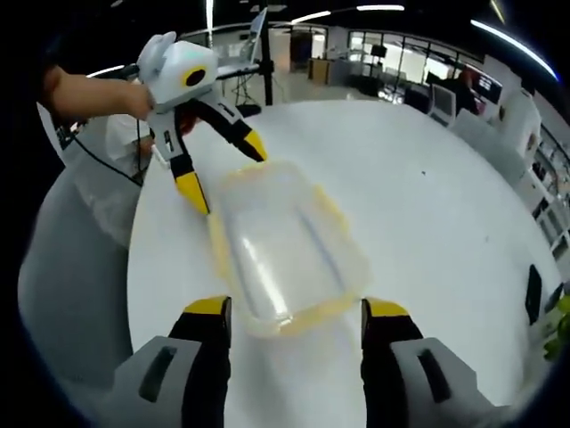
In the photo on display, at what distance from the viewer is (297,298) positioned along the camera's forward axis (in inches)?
7.29

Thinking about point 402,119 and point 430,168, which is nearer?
point 430,168

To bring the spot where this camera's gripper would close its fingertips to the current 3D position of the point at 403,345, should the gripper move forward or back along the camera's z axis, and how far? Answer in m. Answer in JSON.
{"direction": "back", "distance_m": 0.078}

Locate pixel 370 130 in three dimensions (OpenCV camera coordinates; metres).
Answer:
(0.213, -0.239, 0.450)

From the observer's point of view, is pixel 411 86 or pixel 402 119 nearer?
pixel 402 119

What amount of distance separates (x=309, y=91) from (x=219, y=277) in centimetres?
441.2

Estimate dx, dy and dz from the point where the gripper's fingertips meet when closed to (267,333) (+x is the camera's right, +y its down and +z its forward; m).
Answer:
(-0.036, 0.060, 0.033)

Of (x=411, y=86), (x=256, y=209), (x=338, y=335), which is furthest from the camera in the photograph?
(x=411, y=86)

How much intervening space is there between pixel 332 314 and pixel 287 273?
67mm

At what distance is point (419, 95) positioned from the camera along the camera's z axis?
107.46 inches

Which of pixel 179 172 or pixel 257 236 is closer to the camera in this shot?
pixel 179 172

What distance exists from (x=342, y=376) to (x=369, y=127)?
0.556 metres

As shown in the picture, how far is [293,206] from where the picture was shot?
260mm

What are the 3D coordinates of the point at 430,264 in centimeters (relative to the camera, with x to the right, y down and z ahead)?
(18.9, 6.4, 20.2)

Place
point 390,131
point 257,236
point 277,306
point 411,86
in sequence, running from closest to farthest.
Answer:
1. point 277,306
2. point 257,236
3. point 390,131
4. point 411,86

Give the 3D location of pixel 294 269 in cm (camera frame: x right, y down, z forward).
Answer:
(0.2, 5.8, 20.5)

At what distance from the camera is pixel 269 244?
0.738ft

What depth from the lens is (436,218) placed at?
9.99 inches

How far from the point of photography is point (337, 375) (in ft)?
0.427

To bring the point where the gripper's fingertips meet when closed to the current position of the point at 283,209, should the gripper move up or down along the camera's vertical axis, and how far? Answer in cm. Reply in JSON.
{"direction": "up", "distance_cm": 6.7}

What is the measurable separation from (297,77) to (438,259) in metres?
6.066

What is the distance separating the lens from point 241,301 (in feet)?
0.597

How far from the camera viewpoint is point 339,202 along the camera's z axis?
10.72 inches

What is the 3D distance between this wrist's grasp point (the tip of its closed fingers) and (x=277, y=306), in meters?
0.071

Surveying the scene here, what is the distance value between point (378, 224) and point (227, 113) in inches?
9.64

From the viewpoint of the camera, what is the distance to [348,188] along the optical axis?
0.293 m

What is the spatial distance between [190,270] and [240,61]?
71.5cm
